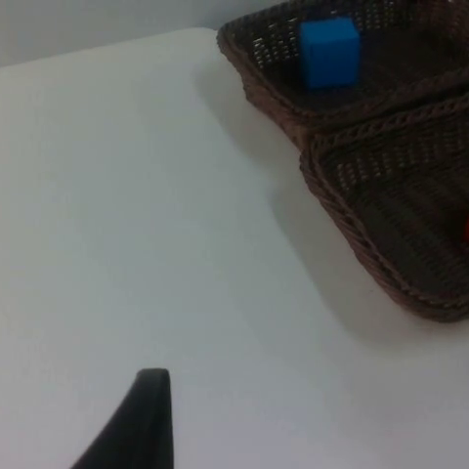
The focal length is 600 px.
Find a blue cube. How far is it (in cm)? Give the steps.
Location: (328, 51)
Edge pixels: (327, 19), (333, 86)
Span in pixels = sqrt((333 - 327)^2 + (86 - 19)^2) = 67 px
True span: about 6.5 cm
Distance = focal length * true span / span in pixels = 600 * 6.5 / 67 = 58.2 cm
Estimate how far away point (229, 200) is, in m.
0.554
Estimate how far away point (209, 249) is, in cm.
51.8
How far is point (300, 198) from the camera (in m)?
0.548
